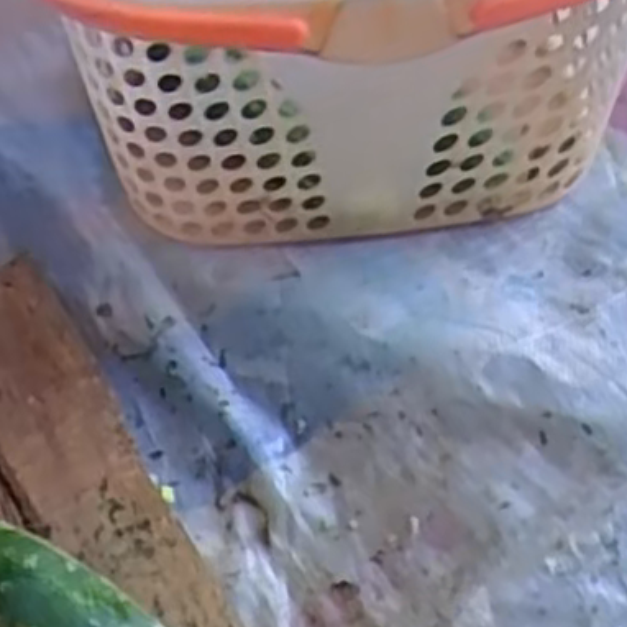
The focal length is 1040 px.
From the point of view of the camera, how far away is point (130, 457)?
0.576m

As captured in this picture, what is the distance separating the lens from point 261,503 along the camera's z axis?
1.907 ft

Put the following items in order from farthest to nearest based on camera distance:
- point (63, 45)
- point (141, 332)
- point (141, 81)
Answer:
1. point (63, 45)
2. point (141, 332)
3. point (141, 81)

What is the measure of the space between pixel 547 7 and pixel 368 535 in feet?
0.948

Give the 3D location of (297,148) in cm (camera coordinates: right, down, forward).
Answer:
(-0.9, -9.8, 61.1)

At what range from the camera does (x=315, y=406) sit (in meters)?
0.608

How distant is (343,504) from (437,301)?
0.477 feet

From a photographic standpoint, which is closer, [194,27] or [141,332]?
[194,27]

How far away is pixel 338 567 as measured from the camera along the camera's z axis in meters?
0.557

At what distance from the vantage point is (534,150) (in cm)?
64.7

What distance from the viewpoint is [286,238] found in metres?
0.690

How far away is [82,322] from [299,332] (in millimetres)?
136

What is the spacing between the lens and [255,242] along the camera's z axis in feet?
2.277

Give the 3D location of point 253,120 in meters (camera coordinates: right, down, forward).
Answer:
(-0.034, -0.110, 0.588)

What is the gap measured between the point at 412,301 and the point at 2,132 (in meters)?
0.326

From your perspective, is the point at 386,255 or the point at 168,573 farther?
the point at 386,255

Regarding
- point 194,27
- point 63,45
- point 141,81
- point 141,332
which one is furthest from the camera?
point 63,45

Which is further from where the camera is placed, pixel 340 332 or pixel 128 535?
pixel 340 332

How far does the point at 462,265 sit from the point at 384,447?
0.150 meters

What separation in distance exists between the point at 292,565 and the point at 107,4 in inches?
12.09

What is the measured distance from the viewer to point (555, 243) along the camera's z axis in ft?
2.262

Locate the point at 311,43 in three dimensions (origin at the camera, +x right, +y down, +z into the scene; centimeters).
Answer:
(-0.1, -13.7, 52.1)

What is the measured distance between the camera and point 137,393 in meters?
0.630
